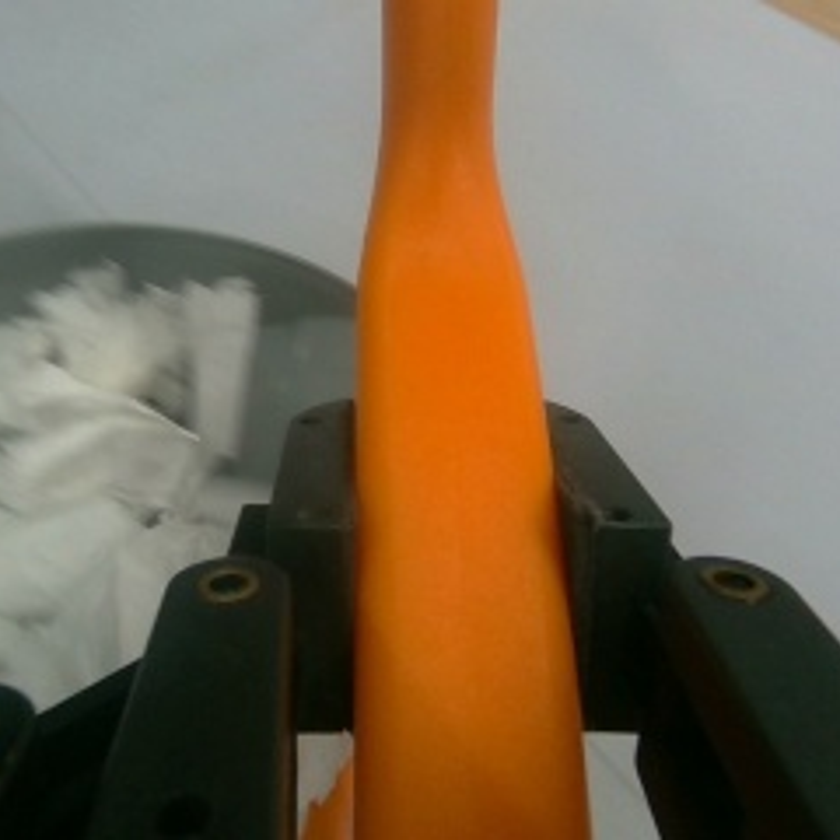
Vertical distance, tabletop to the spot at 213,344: 0in
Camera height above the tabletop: 7in
